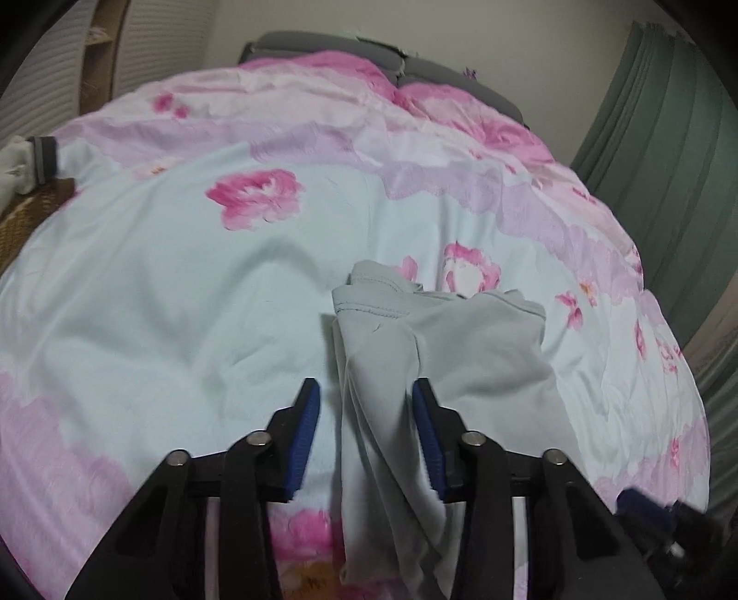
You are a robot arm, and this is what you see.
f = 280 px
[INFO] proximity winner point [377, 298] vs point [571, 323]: point [377, 298]
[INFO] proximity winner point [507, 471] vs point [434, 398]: point [507, 471]
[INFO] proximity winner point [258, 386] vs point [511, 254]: point [258, 386]
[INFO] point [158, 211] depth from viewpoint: 142 mm
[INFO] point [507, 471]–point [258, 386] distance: 117 mm
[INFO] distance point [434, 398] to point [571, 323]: 223 mm
